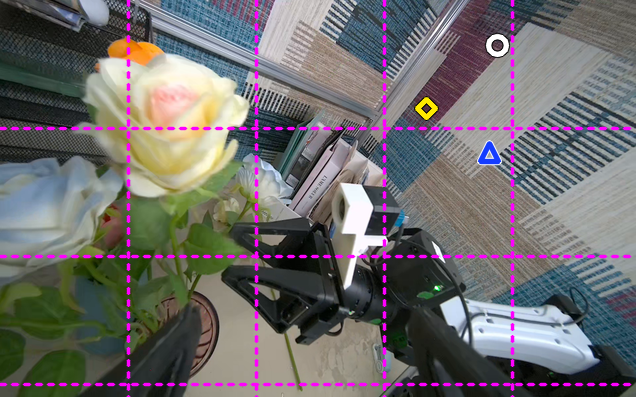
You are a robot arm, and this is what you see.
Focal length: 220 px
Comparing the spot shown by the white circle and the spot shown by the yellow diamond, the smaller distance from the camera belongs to the spot shown by the white circle.
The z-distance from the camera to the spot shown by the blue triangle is 25.8in.
